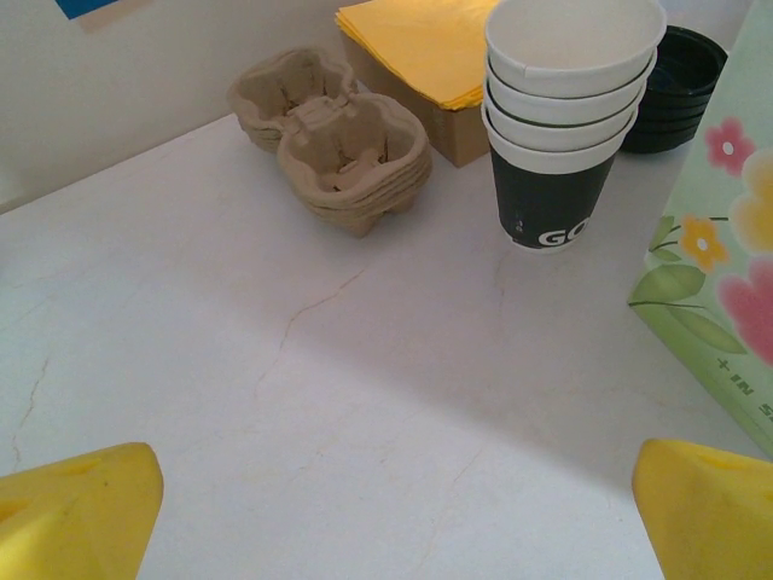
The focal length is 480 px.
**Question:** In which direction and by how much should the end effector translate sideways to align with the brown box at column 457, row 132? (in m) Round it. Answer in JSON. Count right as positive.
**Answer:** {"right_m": 0.05}

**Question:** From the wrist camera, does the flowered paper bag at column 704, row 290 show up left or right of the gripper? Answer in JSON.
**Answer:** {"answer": "right"}

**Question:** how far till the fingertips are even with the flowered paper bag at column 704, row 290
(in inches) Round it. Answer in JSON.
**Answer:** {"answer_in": 6}

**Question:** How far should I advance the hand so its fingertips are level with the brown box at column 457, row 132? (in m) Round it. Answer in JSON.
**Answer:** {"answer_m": 0.34}

